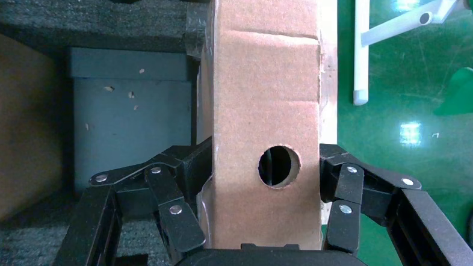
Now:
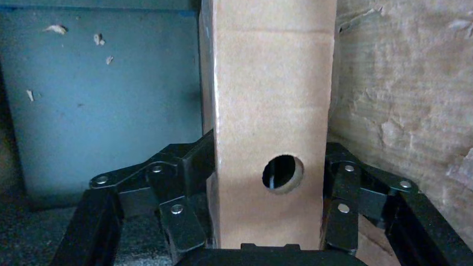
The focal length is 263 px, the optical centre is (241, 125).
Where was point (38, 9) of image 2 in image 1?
[99, 77]
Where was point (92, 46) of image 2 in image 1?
[127, 99]
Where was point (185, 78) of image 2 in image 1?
[182, 120]
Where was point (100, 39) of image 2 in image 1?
[132, 95]
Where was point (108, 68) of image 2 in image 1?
[134, 112]
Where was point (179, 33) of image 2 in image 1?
[179, 92]
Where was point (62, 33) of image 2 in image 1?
[111, 91]
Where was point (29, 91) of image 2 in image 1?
[87, 124]
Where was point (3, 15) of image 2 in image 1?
[79, 81]
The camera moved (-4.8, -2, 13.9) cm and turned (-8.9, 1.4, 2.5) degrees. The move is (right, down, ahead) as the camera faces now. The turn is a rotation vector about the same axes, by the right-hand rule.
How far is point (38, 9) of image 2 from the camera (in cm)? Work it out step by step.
Same point in image 1: (99, 77)
Lens distortion: small
Without the rotation = (99, 77) rotated by (8.9, -1.4, -2.5) degrees = (82, 39)
Disparity in x = 82 - 38 = 44 px
Pixels from centre = 82 - 241 = -159 px
Depth = (focal length · move right - pixels from centre · move ahead) / disparity = (263 · (-4.8) - (-159) · 13.9) / 44 = (-1262.4 - (-2210.1)) / 44 = 947.7 / 44 = 21.5 cm
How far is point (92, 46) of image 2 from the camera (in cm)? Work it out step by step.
Same point in image 1: (127, 99)
Lens distortion: small
Without the rotation = (127, 99) rotated by (8.9, -1.4, -2.5) degrees = (114, 62)
Disparity in x = 114 - 92 = 22 px
Pixels from centre = 114 - 241 = -127 px
Depth = (focal length · move right - pixels from centre · move ahead) / disparity = (263 · (-4.8) - (-127) · 13.9) / 22 = (-1262.4 - (-1765.3)) / 22 = 502.9 / 22 = 22.9 cm
